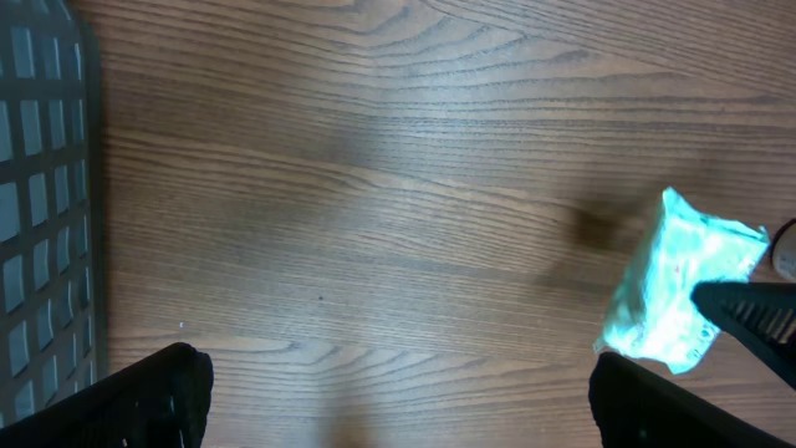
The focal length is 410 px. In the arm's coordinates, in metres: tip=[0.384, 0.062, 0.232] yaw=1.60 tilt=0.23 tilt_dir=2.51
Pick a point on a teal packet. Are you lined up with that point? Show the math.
Teal packet: at (698, 248)
Spot straight below the gripper: (355, 187)
Gap right in the picture ≈ 0.218 m
Gap up in the picture ≈ -0.025 m
Picture right, in the arm's axes = (cos(yaw), sin(yaw)) = (cos(1.60), sin(1.60)) = (-0.029, 1.000)
Picture up, in the arm's axes = (-sin(yaw), cos(yaw)) = (-1.000, -0.029)
Move = gap right * picture right + gap up * picture up = 0.218 * (-0.029, 1.000) + (-0.025) * (-1.000, -0.029) = (0.019, 0.219) m
New position = tip + move = (0.384, 0.062) + (0.019, 0.219) = (0.403, 0.281) m
Length of the move = sqrt(0.019^2 + 0.219^2) = 0.220 m
Lined up (within 0.02 m)? 0.220 >= 0.02, so no
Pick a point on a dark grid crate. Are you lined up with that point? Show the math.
Dark grid crate: at (51, 203)
Spot straight below the gripper: (355, 187)
Gap right in the picture ≈ -0.169 m
Gap up in the picture ≈ 0.009 m (measured parallel to the ground, though from here the point appears below the landing spot)
Picture right, in the arm's axes = (cos(yaw), sin(yaw)) = (cos(1.60), sin(1.60)) = (-0.029, 1.000)
Picture up, in the arm's axes = (-sin(yaw), cos(yaw)) = (-1.000, -0.029)
Move = gap right * picture right + gap up * picture up = -0.169 * (-0.029, 1.000) + 0.009 * (-1.000, -0.029) = (-0.004, -0.169) m
New position = tip + move = (0.384, 0.062) + (-0.004, -0.169) = (0.380, -0.107) m
Length of the move = sqrt((-0.004)^2 + (-0.169)^2) = 0.169 m
Lined up (within 0.02 m)? 0.169 >= 0.02, so no
